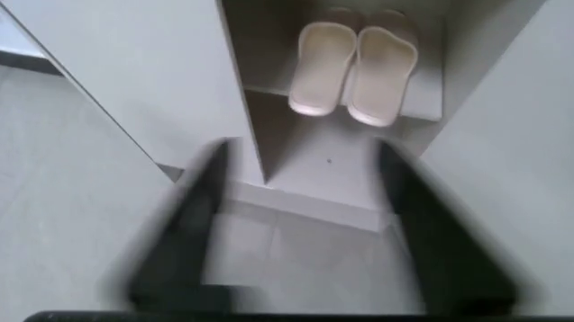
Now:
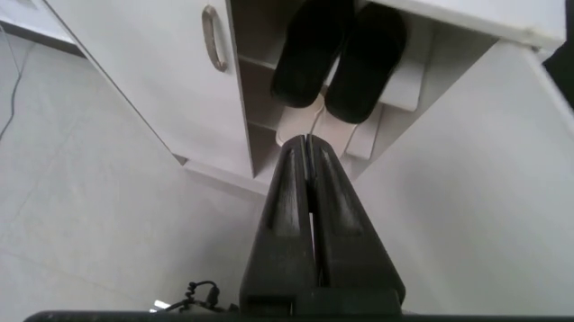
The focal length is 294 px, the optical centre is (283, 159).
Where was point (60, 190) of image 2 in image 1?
[25, 227]
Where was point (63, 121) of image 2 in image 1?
[38, 147]
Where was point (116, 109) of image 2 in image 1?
[98, 127]
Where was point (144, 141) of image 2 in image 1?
[128, 160]
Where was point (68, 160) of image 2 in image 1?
[38, 190]
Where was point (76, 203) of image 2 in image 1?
[42, 242]
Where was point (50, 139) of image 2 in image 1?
[21, 169]
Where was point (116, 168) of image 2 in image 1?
[94, 194]
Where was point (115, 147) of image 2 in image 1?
[94, 169]
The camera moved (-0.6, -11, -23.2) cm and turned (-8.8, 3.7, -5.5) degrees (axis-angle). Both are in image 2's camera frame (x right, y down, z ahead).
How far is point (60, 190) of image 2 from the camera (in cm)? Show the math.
Match in image 1: (25, 227)
Lens distortion: small
With the camera's turn undone = (25, 227) rotated by (8.8, -3.7, 5.5) degrees = (-9, 157)
Parallax in x = -9 - 60 = -69 px
Pixels from centre = -9 - 283 = -292 px
Depth = (focal length * move right - pixels from centre * move ahead) / parallax = (294 * (-0.6) - (-292) * (-23.2)) / (-69) = (-176.4 - 6774.4) / (-69) = -6950.8 / (-69) = 100.7 cm
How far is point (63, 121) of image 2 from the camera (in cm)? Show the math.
Match in image 1: (38, 147)
Lens distortion: small
With the camera's turn undone = (38, 147) rotated by (8.8, -3.7, 5.5) degrees = (2, 72)
Parallax in x = 2 - 63 = -61 px
Pixels from centre = 2 - 283 = -281 px
Depth = (focal length * move right - pixels from centre * move ahead) / parallax = (294 * (-0.6) - (-281) * (-23.2)) / (-61) = (-176.4 - 6519.2) / (-61) = -6695.6 / (-61) = 109.8 cm
